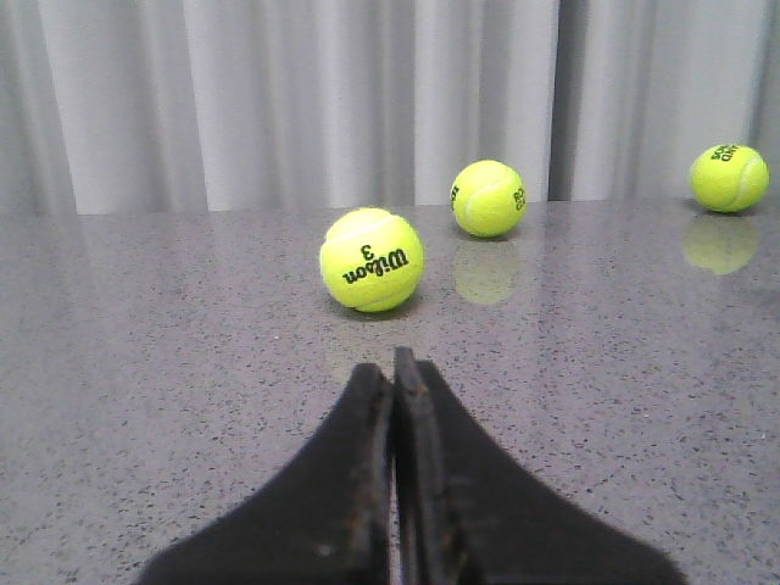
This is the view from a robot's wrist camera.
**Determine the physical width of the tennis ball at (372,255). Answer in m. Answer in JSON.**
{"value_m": 0.066}

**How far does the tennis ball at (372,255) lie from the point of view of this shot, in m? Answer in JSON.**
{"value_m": 0.364}

